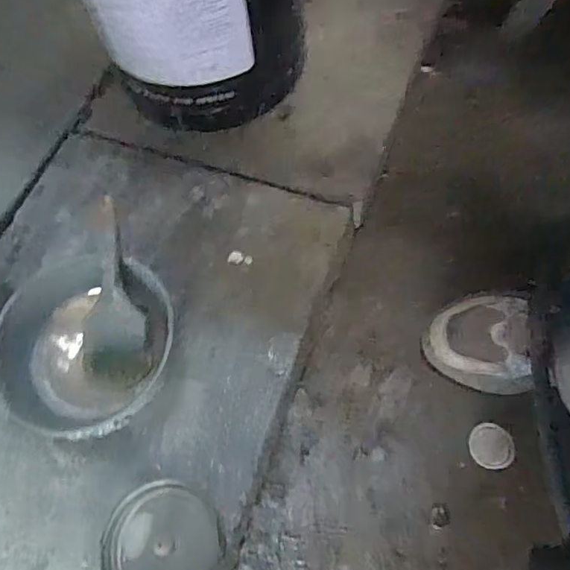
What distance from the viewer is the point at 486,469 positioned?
53.9cm

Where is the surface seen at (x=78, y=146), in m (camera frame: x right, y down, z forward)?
(-0.272, -0.183, 0.670)

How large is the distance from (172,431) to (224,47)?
0.400m

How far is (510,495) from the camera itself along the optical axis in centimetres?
52.8

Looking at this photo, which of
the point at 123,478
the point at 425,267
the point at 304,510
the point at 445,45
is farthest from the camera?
the point at 445,45

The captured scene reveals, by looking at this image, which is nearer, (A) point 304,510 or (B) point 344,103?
(A) point 304,510

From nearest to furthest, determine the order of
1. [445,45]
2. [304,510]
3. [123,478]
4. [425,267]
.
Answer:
[123,478] < [304,510] < [425,267] < [445,45]

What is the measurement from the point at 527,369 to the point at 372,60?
457 millimetres

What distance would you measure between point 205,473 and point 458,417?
0.884 ft

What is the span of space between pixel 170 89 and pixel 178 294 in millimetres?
240

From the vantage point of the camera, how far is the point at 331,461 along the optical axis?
0.560m

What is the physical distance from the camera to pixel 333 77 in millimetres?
704

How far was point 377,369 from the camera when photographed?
0.588m

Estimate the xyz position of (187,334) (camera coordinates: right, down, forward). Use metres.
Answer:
(-0.104, 0.052, 0.552)

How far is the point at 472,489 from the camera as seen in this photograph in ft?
1.763

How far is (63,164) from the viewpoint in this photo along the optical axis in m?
0.661

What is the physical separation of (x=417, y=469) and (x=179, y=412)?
0.253 meters

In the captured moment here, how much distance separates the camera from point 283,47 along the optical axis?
28.84 inches

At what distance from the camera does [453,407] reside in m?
0.564

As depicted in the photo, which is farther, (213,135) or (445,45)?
(445,45)

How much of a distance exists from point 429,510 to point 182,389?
27.7 cm

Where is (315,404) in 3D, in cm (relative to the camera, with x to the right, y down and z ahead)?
(3.3, 13.1, 57.7)
